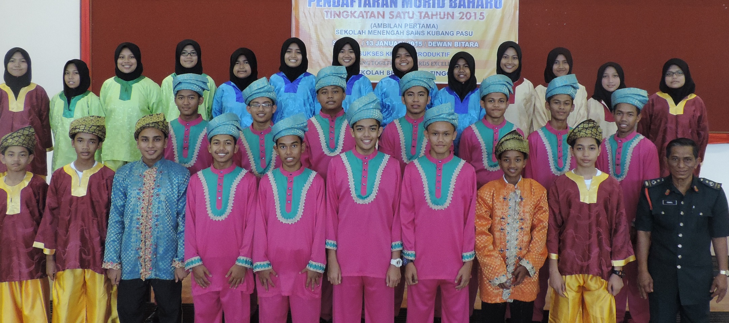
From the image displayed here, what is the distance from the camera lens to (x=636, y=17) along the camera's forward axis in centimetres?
500

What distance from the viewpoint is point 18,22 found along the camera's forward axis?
5133mm

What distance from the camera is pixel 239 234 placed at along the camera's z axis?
271 centimetres

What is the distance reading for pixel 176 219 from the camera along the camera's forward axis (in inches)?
109

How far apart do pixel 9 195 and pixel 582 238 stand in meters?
2.90

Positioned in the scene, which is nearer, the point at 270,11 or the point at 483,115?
the point at 483,115

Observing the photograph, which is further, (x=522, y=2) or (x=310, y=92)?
(x=522, y=2)

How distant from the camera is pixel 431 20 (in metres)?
4.89

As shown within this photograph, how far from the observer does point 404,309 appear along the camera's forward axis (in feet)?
11.2

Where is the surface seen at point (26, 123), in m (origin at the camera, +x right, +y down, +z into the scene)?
(-2.32, -0.26, 3.75)

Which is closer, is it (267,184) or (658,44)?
(267,184)

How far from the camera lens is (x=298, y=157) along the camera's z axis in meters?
2.74

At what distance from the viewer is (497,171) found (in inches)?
121

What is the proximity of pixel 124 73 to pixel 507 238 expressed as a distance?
2653 millimetres

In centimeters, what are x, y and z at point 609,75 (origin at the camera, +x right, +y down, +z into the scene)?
(172, -60, 382)

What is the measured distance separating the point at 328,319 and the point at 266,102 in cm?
129

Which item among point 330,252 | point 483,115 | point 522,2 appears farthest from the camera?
point 522,2

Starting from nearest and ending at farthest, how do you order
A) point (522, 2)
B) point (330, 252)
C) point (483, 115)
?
point (330, 252) < point (483, 115) < point (522, 2)

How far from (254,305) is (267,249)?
691 mm

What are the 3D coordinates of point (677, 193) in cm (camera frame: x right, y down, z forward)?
(155, 16, 271)

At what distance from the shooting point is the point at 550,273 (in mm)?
2736

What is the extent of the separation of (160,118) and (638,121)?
10.0ft

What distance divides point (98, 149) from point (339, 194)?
64.0 inches
